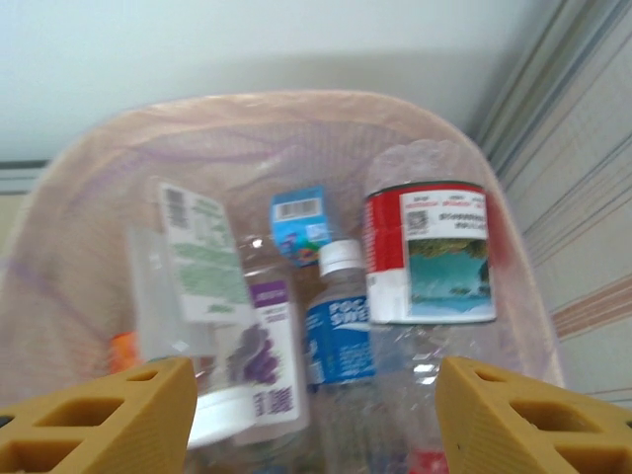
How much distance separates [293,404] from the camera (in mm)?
229

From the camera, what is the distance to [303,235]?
10.41 inches

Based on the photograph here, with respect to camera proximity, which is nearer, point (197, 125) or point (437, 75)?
point (197, 125)

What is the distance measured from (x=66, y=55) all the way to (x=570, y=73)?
578 millimetres

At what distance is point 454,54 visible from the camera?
0.498 m

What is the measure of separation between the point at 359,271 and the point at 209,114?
138 millimetres

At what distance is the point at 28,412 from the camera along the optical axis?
6.5cm

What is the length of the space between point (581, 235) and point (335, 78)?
0.350 meters

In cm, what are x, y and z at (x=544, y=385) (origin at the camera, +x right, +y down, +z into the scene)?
(4.5, 2.9, 7.5)

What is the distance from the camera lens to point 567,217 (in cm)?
40.9

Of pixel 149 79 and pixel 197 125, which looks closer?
pixel 197 125

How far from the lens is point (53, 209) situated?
0.728 feet

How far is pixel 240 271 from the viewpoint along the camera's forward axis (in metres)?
0.253

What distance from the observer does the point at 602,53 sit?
1.165ft

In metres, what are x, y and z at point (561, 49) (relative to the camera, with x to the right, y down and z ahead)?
(0.256, -0.191, 0.398)

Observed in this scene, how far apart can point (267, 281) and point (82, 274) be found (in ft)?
0.386

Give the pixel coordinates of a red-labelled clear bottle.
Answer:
[430,252]

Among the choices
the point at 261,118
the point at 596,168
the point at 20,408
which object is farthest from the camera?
the point at 596,168
